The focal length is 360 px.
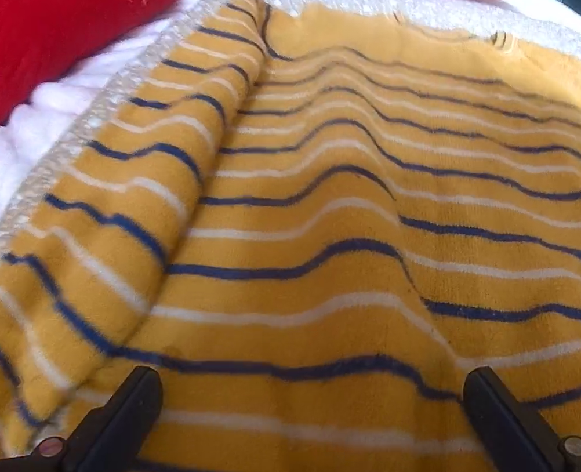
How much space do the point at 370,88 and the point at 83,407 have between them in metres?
0.234

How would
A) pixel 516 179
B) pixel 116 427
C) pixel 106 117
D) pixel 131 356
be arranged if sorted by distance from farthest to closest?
pixel 106 117
pixel 516 179
pixel 131 356
pixel 116 427

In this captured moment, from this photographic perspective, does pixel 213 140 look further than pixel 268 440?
Yes

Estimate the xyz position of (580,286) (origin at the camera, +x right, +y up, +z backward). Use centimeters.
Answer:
(12.8, -2.0, -11.8)

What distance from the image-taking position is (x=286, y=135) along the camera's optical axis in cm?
19.8

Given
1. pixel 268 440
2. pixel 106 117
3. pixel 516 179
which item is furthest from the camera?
pixel 106 117

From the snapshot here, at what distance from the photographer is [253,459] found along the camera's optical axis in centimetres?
9.0

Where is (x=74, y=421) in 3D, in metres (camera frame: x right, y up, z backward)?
(-0.080, -0.065, -0.099)

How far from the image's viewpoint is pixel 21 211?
18.2 cm

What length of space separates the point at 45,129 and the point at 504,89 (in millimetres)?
384

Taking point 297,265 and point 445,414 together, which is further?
point 297,265

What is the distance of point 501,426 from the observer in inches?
2.80

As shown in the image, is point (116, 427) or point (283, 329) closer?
point (116, 427)

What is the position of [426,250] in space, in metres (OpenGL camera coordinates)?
(0.057, -0.006, -0.142)

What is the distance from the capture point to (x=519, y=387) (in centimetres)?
10.0

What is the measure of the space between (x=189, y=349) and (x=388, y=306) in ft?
0.227

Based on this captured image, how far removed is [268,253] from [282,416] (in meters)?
0.066

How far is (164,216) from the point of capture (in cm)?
14.0

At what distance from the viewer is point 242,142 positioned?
19.7cm

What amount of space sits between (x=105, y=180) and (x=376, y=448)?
0.575 feet

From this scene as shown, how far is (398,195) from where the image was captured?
16.2 cm

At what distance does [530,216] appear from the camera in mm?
150

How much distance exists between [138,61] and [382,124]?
0.843ft
